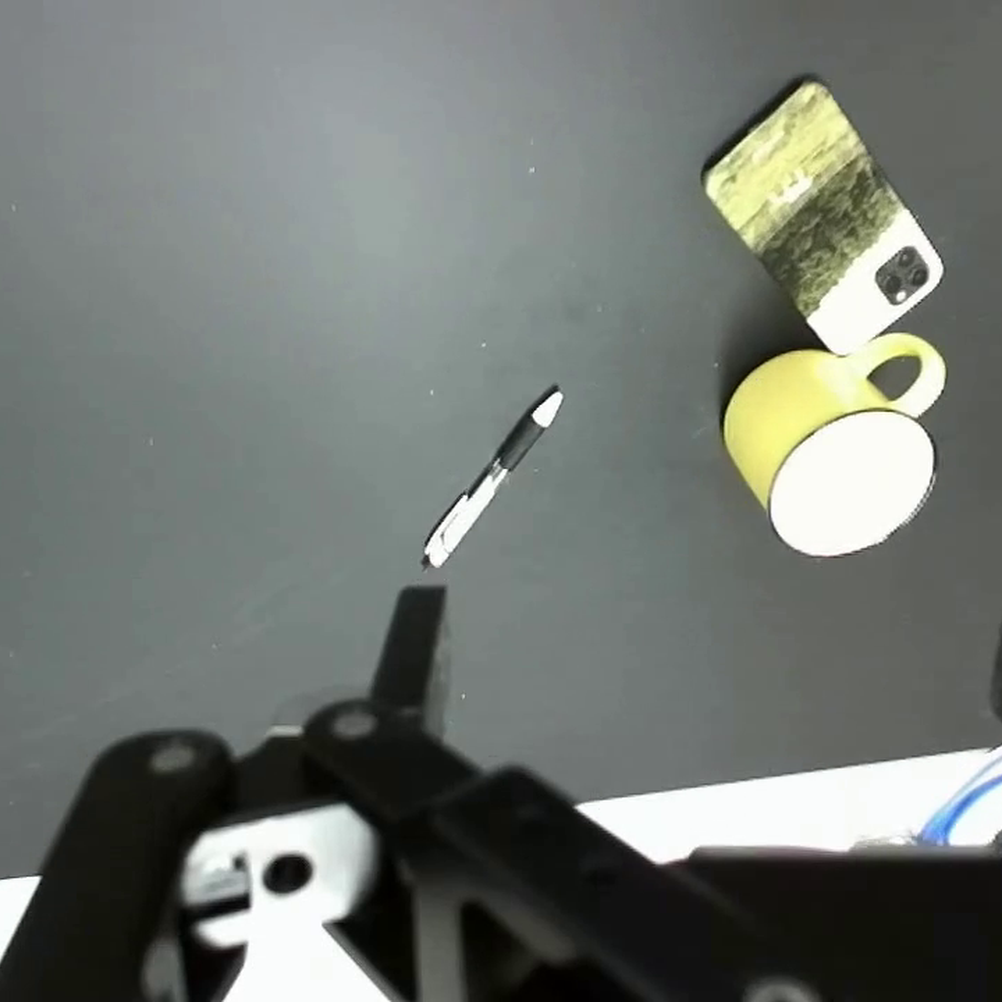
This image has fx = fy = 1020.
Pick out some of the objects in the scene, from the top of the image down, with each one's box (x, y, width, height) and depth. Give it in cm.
- smartphone: [704, 81, 240, 272], 53.0 cm
- yellow mug: [724, 333, 222, 224], 53.8 cm
- black and white pen: [423, 385, 141, 183], 60.6 cm

